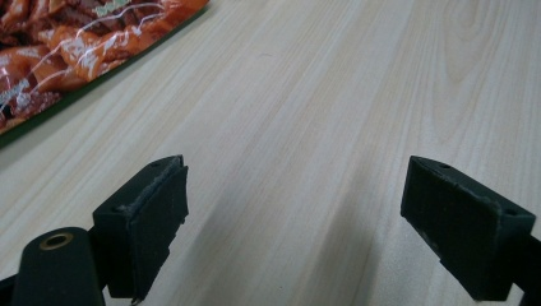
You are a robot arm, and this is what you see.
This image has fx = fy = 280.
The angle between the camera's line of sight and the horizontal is 63°.
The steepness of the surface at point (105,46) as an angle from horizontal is 7°.
